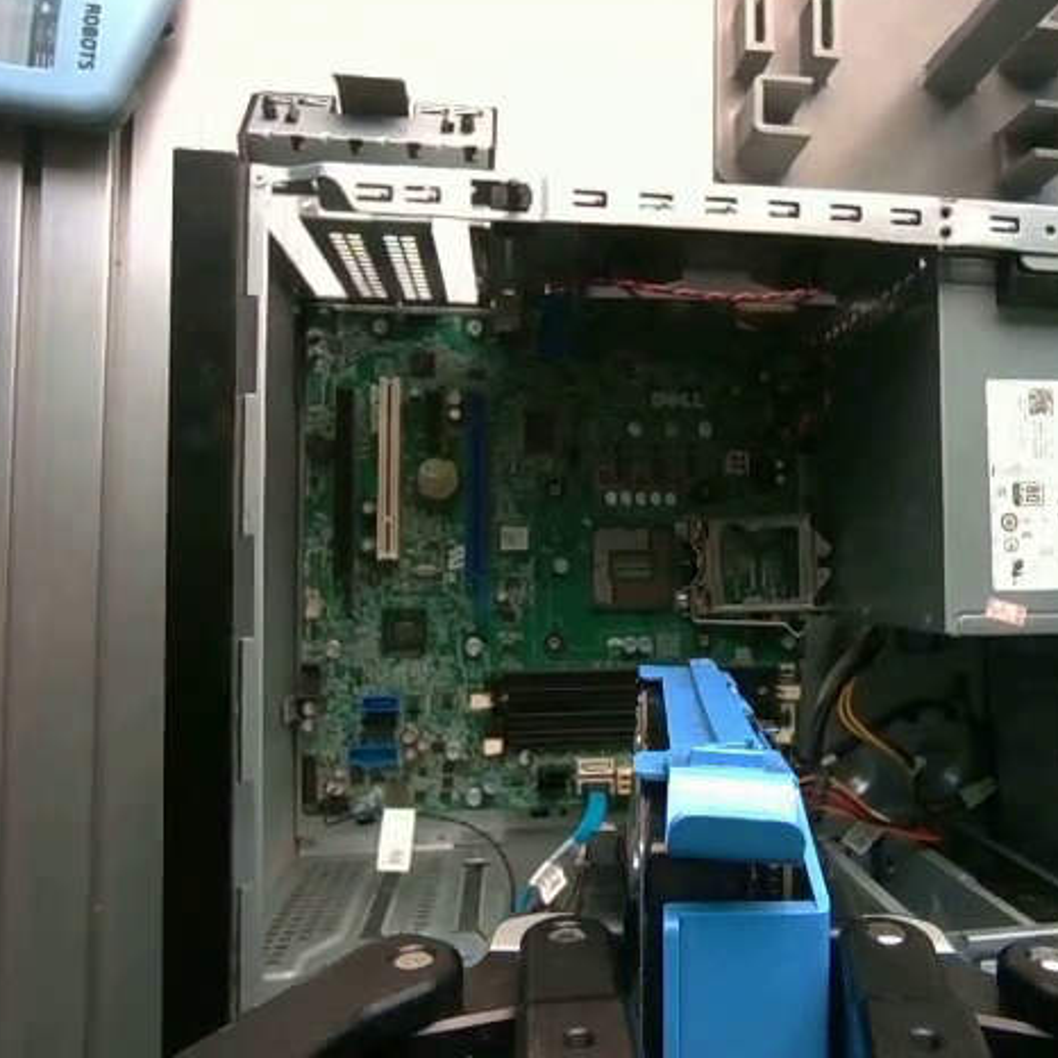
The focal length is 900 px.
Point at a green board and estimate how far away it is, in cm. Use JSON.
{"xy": [566, 443], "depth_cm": 44.3}
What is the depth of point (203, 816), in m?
0.266
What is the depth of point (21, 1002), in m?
0.414
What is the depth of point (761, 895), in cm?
11.8
